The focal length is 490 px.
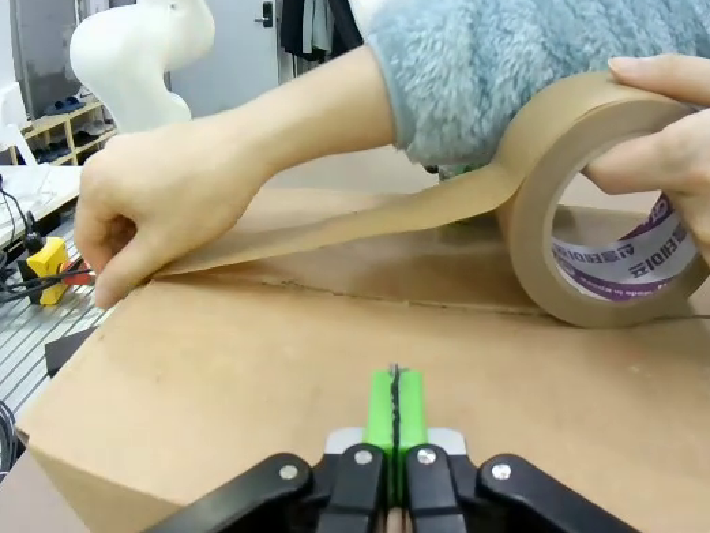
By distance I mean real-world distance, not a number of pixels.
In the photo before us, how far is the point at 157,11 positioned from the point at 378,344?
0.58 metres

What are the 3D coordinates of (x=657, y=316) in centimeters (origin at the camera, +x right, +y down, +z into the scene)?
(14.4, 2.4, 20.1)

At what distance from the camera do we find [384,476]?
0.11 meters

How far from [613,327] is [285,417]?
14.9 cm

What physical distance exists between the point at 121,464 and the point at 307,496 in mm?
84

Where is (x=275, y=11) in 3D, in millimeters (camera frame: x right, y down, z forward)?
(-636, -2011, 3453)

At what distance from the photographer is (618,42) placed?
0.19 m

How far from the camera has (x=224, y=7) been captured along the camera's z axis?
3407 millimetres

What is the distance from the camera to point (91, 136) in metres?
2.92

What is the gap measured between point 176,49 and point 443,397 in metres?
0.62

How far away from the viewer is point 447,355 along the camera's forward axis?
0.19m

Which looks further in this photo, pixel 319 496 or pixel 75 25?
pixel 75 25

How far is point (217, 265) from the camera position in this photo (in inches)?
9.38

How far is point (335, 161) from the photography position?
715 millimetres

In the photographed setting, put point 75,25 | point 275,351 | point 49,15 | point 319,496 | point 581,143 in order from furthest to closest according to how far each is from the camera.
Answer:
point 75,25
point 49,15
point 275,351
point 581,143
point 319,496

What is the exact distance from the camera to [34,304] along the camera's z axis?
644 mm

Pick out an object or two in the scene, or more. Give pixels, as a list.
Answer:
- brown tape roll (598, 205)

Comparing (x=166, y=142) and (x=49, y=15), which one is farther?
(x=49, y=15)
